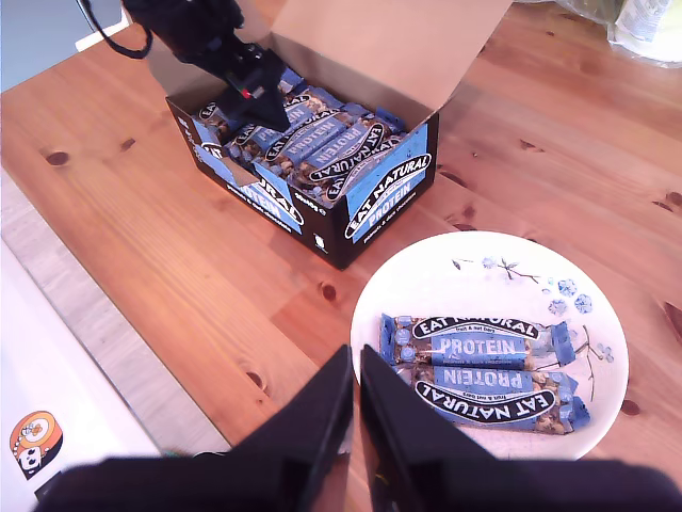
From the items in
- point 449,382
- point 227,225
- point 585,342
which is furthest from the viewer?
point 227,225

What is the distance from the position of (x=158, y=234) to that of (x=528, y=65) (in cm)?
47.5

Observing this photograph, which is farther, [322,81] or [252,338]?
[322,81]

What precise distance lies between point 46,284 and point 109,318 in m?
0.086

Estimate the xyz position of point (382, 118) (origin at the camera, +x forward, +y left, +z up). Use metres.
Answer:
(0.473, -0.033, 0.137)

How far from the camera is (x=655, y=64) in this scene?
56.9 cm

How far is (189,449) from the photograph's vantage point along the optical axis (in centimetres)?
36.4

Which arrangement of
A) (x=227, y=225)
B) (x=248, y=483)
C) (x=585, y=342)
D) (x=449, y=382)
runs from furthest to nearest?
1. (x=227, y=225)
2. (x=585, y=342)
3. (x=449, y=382)
4. (x=248, y=483)

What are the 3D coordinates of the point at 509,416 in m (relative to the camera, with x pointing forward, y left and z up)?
(0.324, -0.108, -0.105)

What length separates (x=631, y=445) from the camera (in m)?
0.335

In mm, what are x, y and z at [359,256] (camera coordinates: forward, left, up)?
(452, -11, 2)

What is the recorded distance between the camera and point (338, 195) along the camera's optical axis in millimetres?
413

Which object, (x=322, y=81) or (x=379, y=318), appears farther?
(x=322, y=81)

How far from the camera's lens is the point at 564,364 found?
1.153 ft

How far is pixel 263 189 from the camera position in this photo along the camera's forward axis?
17.23 inches

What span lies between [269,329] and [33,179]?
365 mm

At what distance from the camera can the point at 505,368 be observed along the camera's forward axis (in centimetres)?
35.6

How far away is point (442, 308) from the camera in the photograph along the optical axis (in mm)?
401

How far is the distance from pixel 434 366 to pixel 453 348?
20 mm

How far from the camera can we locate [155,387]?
39.5 centimetres

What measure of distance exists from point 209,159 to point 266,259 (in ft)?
0.406

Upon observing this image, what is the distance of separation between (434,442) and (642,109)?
0.574 m

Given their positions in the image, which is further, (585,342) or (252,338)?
(252,338)
